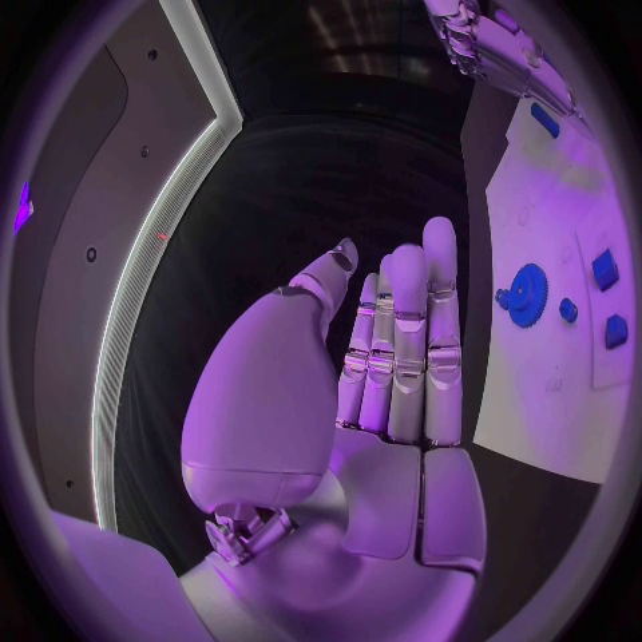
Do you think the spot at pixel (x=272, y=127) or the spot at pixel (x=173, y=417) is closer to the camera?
Pretty sure it's the spot at pixel (x=173, y=417).
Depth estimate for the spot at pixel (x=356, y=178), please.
The spot at pixel (x=356, y=178) sits about 690 millimetres away.
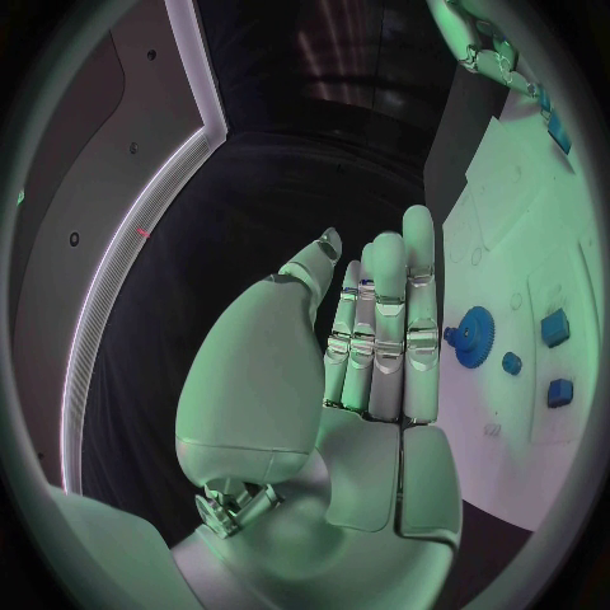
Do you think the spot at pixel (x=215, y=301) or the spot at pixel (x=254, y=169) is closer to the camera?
Pretty sure it's the spot at pixel (x=215, y=301).
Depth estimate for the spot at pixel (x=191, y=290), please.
The spot at pixel (x=191, y=290) sits about 685 millimetres away.
